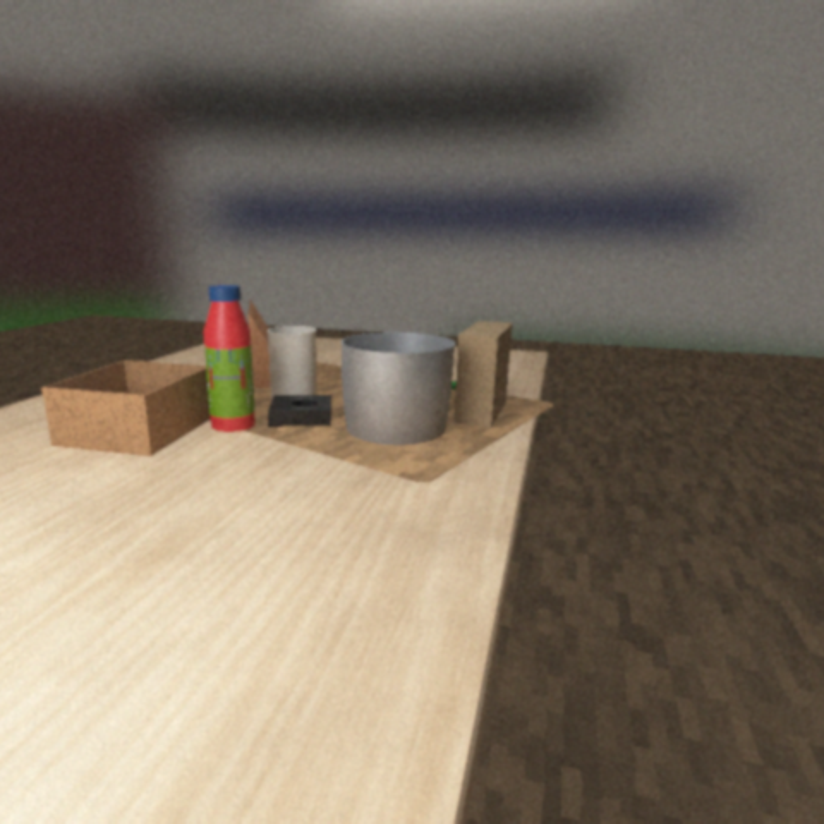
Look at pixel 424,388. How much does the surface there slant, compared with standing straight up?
about 2°
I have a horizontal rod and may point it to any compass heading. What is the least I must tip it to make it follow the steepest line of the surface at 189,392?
about 90°
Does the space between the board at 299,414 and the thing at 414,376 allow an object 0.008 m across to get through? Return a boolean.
true
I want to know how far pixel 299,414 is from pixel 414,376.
about 0.134 m
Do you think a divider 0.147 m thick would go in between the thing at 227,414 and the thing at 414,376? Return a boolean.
false
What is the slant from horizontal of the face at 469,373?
about 90°
